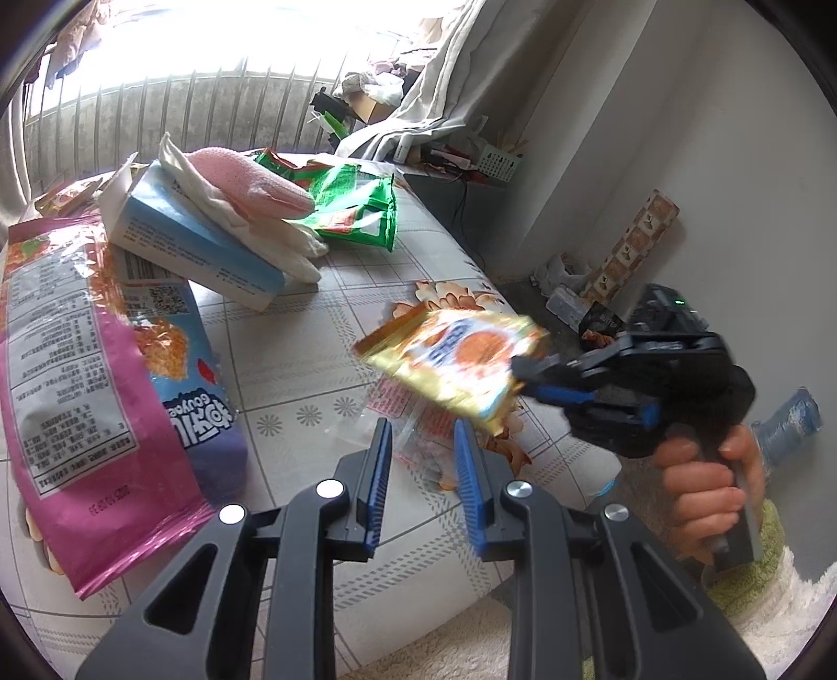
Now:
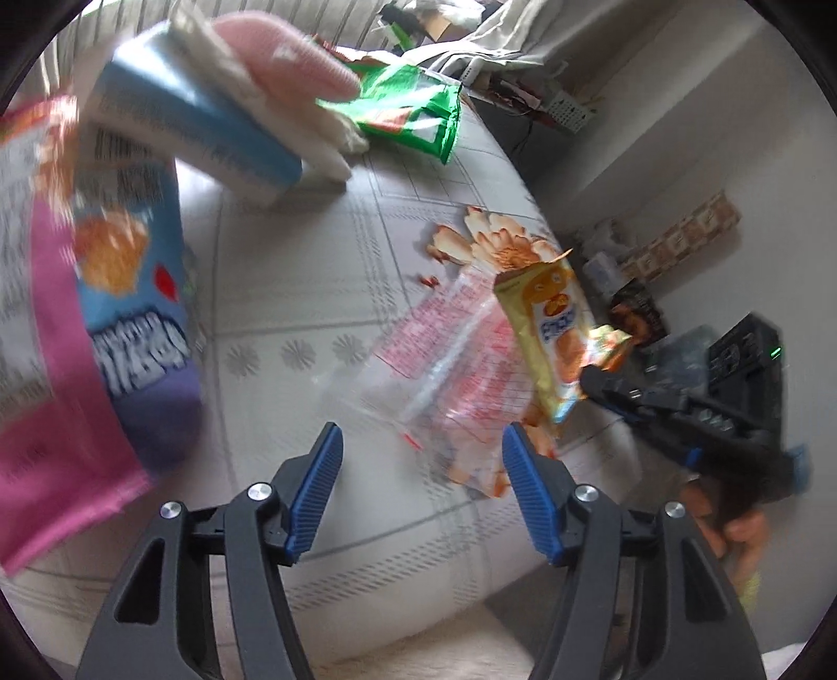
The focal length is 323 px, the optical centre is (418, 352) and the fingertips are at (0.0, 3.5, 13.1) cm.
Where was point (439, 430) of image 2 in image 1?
[425, 451]
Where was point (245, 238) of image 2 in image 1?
[251, 336]
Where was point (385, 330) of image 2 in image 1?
[369, 389]
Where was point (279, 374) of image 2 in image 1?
[298, 430]
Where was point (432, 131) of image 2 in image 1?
[376, 225]
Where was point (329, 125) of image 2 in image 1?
[296, 237]
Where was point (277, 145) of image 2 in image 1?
[263, 262]
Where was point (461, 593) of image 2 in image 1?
[477, 580]
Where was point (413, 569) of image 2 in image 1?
[428, 561]
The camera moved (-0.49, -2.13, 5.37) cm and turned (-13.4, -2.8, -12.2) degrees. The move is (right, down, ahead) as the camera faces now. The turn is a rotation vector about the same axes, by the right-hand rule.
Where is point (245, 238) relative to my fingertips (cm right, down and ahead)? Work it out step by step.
In image 1: (251, 336)
Lens distortion: too large to triangulate
Estimated depth ≈ 15.1 cm
Right of the camera ≈ -9.5 cm
Down from the camera ≈ -6.3 cm
Offset = (right, down, depth) - fingertips = (-9.5, -6.3, 15.1) - (0.0, 3.5, 13.1) = (-9.5, -9.8, 2.0) cm
If I closed now, would that point be between the fingertips? no
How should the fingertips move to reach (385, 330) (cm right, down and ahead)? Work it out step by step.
In image 1: (369, 389)
Lens distortion: small
Corrected for the turn = (369, 389) rotated by (13.4, 2.8, 12.2) degrees = (386, 304)
Parallax in y = 304 - 330 = -26 px
Pixels from centre = 304 - 352 = -48 px
Depth = (focal length × move down - pixels from centre × move ahead) / parallax = (323 × (-2.13) - (-48) × 5.37) / (-26) = (-687.99 - (-257.76)) / (-26) = -430.23 / (-26) = 16.5 cm
Right of the camera = (x - centre x) × depth / focal length = (385 - 418) × 16.5 / 323 = -1.7 cm
Down from the camera = (y - centre y) × depth / focal length = (330 - 352) × 16.5 / 323 = -1.1 cm
Offset = (right, down, depth) - fingertips = (-1.7, -1.1, 16.5) - (0.0, 3.5, 13.1) = (-1.7, -4.6, 3.4) cm
If I closed now, would that point be between the fingertips? no
